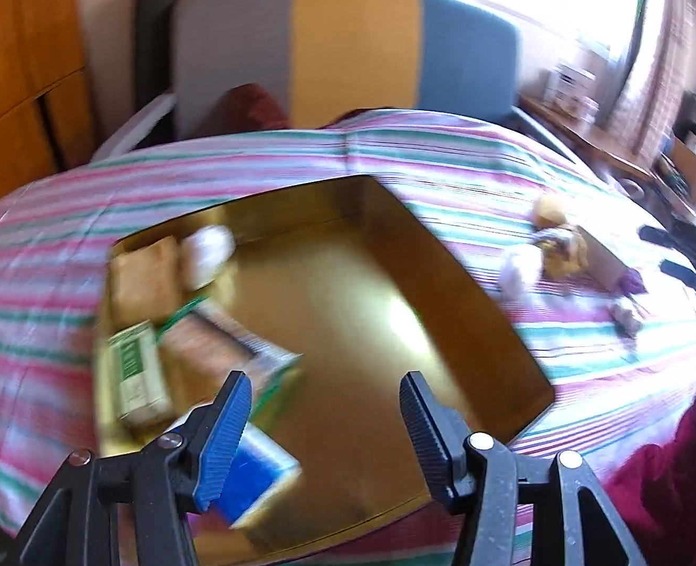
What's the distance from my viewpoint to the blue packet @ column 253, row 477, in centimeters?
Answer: It's about 15 cm away.
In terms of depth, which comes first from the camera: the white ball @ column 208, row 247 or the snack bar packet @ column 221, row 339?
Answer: Pretty sure it's the snack bar packet.
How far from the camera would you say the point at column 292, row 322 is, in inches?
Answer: Roughly 10 in.
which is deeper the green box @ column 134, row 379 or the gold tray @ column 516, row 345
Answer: The gold tray sits farther back.
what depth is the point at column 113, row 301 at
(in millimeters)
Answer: It's about 214 mm away.
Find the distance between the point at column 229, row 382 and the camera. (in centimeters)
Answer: About 10 cm.
